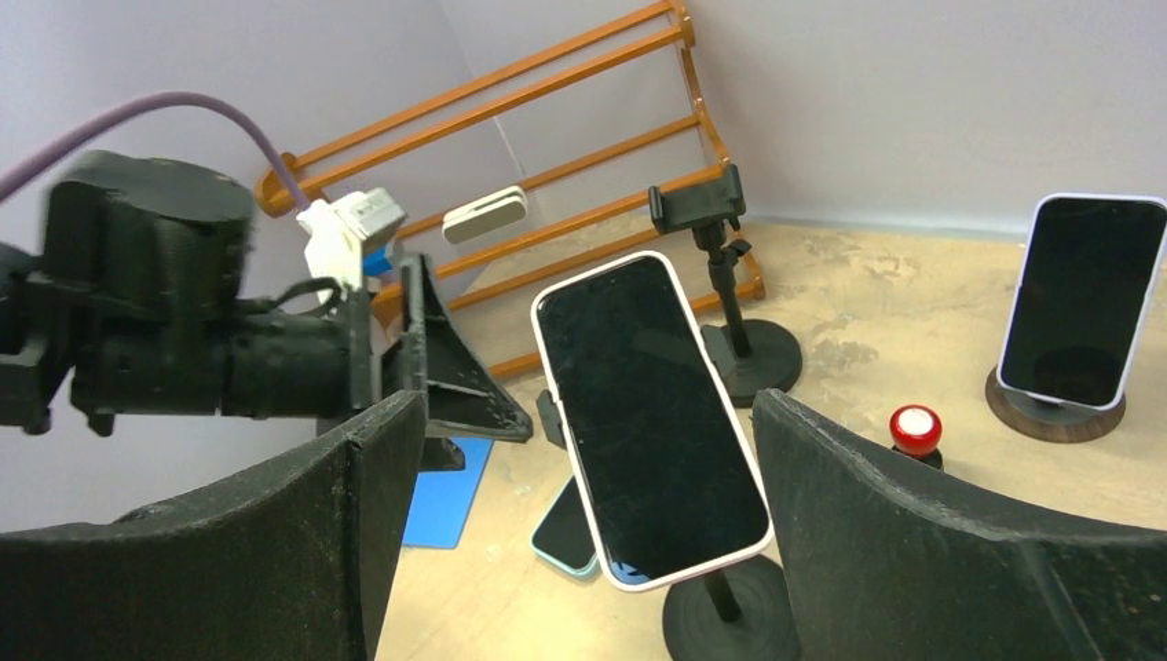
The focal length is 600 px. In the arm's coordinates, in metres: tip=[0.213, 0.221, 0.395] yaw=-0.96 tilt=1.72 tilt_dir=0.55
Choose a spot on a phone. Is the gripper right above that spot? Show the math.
Phone: pixel (654, 439)
Going straight down, the gripper lands: below the image
Gap right in the image ~ -0.009 m
Gap up in the image ~ 0.067 m
Image right, in the arm's axes = (cos(yaw), sin(yaw)) = (cos(-0.96), sin(-0.96)) = (0.574, -0.819)
Image up, in the arm's axes = (-sin(yaw), cos(yaw)) = (0.819, 0.574)
Move = gap right * image right + gap up * image up = -0.009 * (0.574, -0.819) + 0.067 * (0.819, 0.574) = (0.050, 0.046) m
New position = tip + move = (0.213, 0.221) + (0.050, 0.046) = (0.263, 0.267) m
Length of the move = sqrt(0.050**2 + 0.046**2) = 0.068 m
Lined up (within 0.02 m)? 0.068 >= 0.02, so no
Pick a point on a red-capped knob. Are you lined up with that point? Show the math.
Red-capped knob: pixel (917, 427)
Going straight down, the gripper lands: below the image
Gap right in the image ~ 0.144 m
Gap up in the image ~ 0.185 m
Image right, in the arm's axes = (cos(yaw), sin(yaw)) = (cos(-0.96), sin(-0.96)) = (0.574, -0.819)
Image up, in the arm's axes = (-sin(yaw), cos(yaw)) = (0.819, 0.574)
Move = gap right * image right + gap up * image up = 0.144 * (0.574, -0.819) + 0.185 * (0.819, 0.574) = (0.234, -0.012) m
New position = tip + move = (0.213, 0.221) + (0.234, -0.012) = (0.447, 0.209) m
Length of the move = sqrt(0.234**2 + (-0.012)**2) = 0.234 m
Lined up (within 0.02 m)? 0.234 >= 0.02, so no
